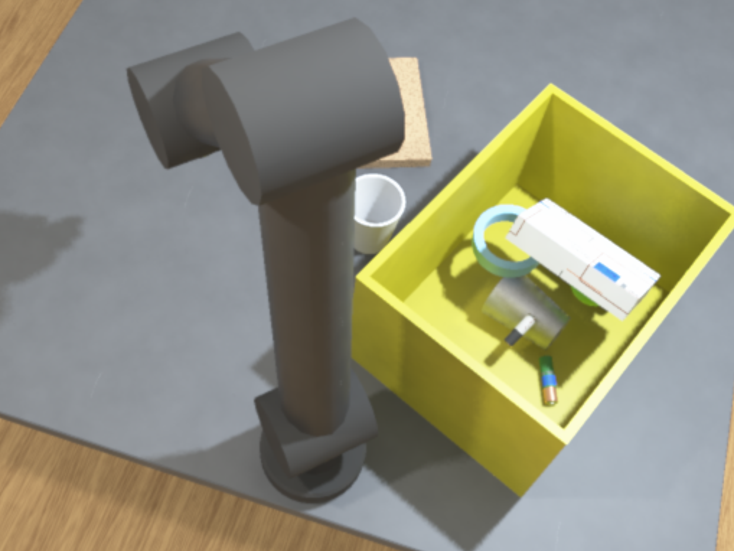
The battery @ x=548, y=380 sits 125 centimeters from the camera.
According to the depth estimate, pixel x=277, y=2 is 156 centimeters from the camera.
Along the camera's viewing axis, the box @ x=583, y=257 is 114 centimeters out.
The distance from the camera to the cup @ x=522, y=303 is 124 centimeters.
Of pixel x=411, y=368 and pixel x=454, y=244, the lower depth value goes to pixel x=411, y=368.
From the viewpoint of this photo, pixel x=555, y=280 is 134 centimeters away.
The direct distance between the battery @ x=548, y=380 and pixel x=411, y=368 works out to 22 centimeters.
